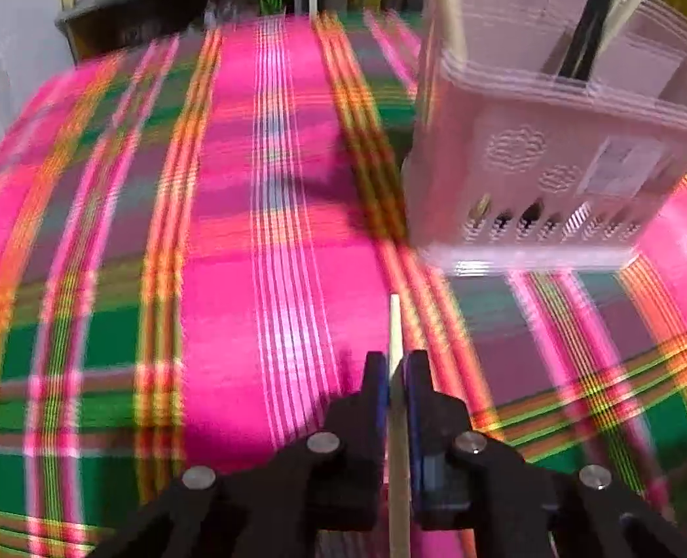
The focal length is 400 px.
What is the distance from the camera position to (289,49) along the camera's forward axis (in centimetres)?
36.5

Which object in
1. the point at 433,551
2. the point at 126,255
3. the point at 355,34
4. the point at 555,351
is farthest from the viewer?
the point at 355,34

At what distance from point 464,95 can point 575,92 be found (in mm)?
43

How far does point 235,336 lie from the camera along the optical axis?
7.33 inches

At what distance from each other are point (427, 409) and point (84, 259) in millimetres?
224

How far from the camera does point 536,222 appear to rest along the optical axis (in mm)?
181

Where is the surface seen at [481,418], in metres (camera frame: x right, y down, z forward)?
(0.058, 0.062, 0.161)

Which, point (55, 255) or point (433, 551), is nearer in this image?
point (433, 551)

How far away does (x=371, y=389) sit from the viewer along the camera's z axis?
0.329 ft

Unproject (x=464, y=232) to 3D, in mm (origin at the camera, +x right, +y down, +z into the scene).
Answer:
(59, -22, 189)

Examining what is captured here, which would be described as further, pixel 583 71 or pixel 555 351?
pixel 555 351

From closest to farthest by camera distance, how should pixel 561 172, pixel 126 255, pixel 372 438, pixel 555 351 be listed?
1. pixel 372 438
2. pixel 561 172
3. pixel 555 351
4. pixel 126 255

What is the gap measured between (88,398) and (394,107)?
0.29 meters

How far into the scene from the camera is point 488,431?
0.516 feet

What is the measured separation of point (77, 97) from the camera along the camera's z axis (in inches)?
13.43

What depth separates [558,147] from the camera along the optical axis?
14.1 cm

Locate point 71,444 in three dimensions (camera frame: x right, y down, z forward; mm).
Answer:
(-136, 81, 152)

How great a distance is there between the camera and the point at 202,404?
16.7 cm

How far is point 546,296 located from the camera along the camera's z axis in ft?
0.64

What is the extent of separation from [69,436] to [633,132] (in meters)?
0.29

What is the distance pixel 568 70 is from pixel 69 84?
0.52 m

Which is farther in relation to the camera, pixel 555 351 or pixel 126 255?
pixel 126 255

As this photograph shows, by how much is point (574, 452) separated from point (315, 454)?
135 mm
